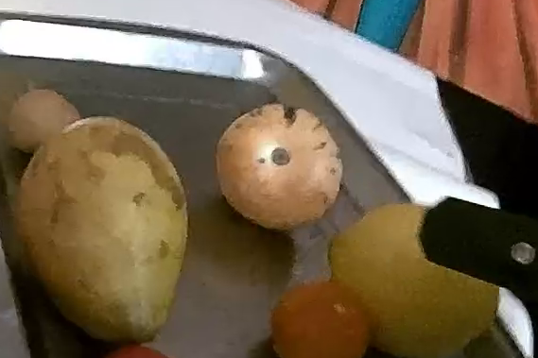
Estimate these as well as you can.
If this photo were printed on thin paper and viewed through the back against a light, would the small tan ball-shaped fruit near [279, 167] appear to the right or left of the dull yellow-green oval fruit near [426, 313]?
Right
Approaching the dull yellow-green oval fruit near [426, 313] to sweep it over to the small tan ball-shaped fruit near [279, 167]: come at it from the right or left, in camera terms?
Right
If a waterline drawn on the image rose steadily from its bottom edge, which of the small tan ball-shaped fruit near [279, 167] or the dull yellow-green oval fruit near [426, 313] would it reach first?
The dull yellow-green oval fruit
